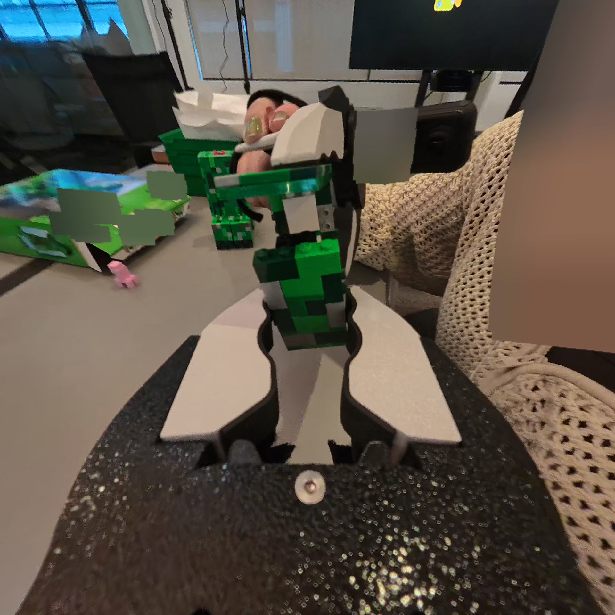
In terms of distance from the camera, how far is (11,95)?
2.700 m

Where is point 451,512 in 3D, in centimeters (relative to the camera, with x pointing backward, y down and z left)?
(-4.6, 3.7, -2.6)

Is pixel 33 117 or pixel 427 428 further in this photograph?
pixel 33 117

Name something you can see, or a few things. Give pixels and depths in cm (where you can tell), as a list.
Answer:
- dark monitor [446,36]: 191.2 cm
- green set box [40,229]: 40.0 cm
- finished green creeper model [229,206]

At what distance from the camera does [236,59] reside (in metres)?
3.322

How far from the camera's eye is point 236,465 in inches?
2.07

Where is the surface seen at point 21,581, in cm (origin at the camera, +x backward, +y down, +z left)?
(-17.6, 18.7, 19.5)

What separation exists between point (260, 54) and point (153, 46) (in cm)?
127.0

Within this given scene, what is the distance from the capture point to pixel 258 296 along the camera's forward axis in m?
0.115

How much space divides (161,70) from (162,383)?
1949 mm

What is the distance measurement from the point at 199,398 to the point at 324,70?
14.315 ft

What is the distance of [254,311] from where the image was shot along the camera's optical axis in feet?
0.349

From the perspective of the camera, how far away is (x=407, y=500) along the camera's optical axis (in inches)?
1.87

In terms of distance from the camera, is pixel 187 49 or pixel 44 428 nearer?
pixel 44 428

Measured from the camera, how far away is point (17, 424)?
251 mm

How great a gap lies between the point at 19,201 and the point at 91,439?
0.467 m

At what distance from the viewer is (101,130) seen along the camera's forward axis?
3.142 m

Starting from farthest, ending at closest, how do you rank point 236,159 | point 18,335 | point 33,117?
point 33,117, point 18,335, point 236,159
